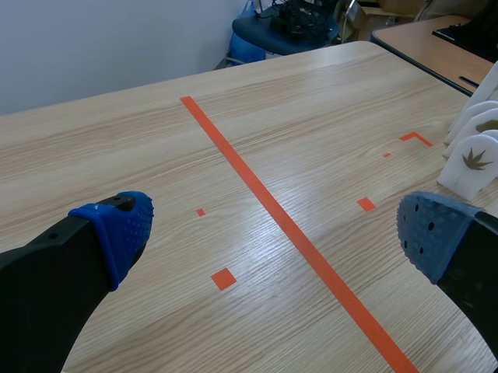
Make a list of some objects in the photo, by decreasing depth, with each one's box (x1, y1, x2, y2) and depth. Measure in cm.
- blue plastic bag: [228, 0, 265, 63], 166.7 cm
- blue chair: [232, 5, 339, 55], 145.7 cm
- black cable bundle: [271, 0, 338, 44], 141.1 cm
- white plastic holder: [444, 101, 498, 145], 46.3 cm
- white plastic holder: [443, 109, 498, 158], 43.3 cm
- white plastic holder: [437, 134, 498, 200], 40.7 cm

